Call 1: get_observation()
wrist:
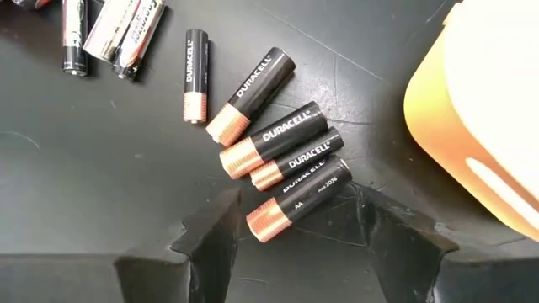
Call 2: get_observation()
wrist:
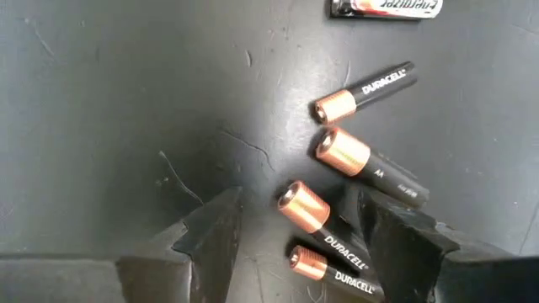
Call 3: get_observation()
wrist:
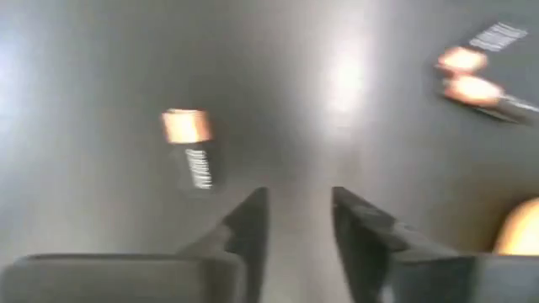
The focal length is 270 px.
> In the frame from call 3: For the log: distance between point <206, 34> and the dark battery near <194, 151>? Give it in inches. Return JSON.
{"result_in": 2.8}
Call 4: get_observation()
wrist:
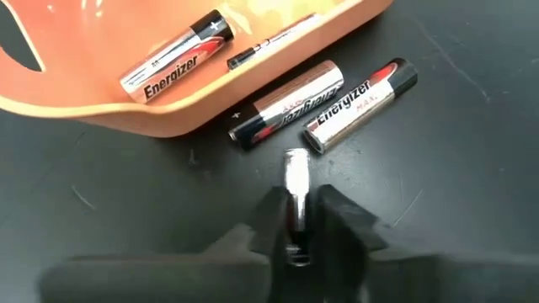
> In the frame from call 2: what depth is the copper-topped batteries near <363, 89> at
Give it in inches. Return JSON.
{"result_in": 4.3}
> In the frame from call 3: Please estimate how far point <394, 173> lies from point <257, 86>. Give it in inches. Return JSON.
{"result_in": 4.1}
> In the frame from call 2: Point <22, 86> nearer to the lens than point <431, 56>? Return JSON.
{"result": true}
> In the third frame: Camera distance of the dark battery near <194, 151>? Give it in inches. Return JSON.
{"result_in": 6.7}
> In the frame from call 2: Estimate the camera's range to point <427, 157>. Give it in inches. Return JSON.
{"result_in": 5.3}
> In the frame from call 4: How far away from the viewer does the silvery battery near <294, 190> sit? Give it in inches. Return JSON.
{"result_in": 4.2}
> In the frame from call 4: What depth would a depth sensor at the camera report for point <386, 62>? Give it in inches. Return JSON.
{"result_in": 4.9}
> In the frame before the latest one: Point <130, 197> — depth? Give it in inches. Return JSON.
{"result_in": 6.9}
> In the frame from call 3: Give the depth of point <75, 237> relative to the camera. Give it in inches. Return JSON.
{"result_in": 7.0}
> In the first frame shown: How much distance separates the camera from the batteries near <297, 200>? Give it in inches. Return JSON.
{"result_in": 4.8}
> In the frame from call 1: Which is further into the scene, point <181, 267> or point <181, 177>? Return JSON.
{"result": "point <181, 177>"}
